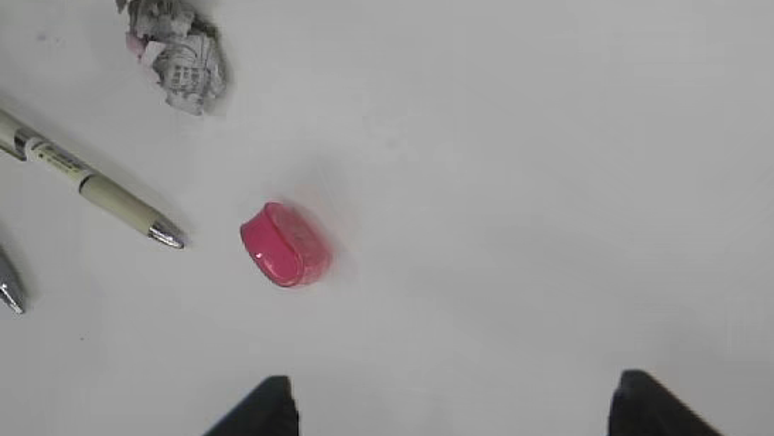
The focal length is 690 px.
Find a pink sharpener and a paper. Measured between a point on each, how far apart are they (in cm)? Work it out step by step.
Pink sharpener: pixel (280, 239), depth ≈ 29.8 cm
Paper: pixel (174, 44), depth ≈ 31.7 cm
Difference across the image ≈ 10.3 cm
Depth difference = 31.7 − 29.8 = 1.9 cm
Total distance = √(difference across the image² + depth difference²) = √(10.3² + 1.9²) = 10.5 cm
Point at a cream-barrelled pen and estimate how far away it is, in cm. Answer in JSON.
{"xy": [20, 140], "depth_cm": 33.5}
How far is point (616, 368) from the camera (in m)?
0.323
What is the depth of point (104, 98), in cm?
33.7
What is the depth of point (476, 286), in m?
0.326
